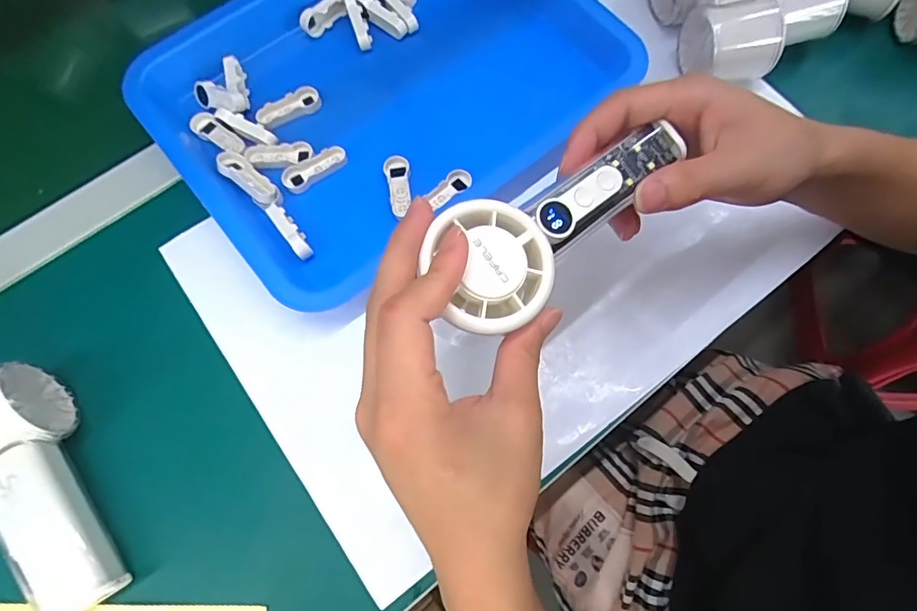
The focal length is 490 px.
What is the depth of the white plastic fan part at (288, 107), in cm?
38.7
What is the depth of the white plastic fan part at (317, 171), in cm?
37.1
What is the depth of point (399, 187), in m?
0.367
